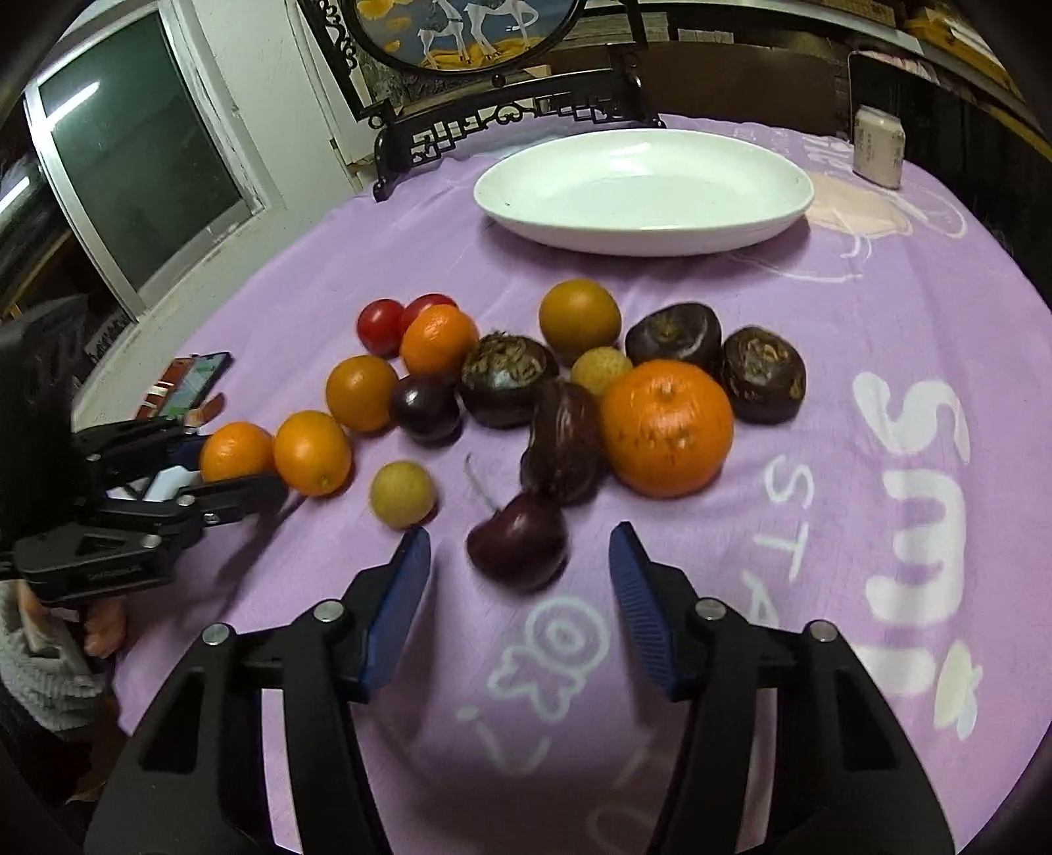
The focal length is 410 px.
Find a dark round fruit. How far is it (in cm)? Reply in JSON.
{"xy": [425, 408], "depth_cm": 15.4}
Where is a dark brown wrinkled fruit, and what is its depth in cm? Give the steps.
Pixel: (564, 461)
Edges: (554, 500), (579, 386)
Size in pixels = sqrt((579 - 554)^2 + (500 - 386)^2) = 117 px
Actual size ≈ 3.5 cm
Distance from the camera = focal length * actual size / size in pixels = 410 * 3.5 / 117 = 12.3 cm
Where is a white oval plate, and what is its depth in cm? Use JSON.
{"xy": [637, 191], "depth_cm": 27.5}
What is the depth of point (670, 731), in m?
0.083
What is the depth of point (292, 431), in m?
0.153
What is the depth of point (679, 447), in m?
0.110
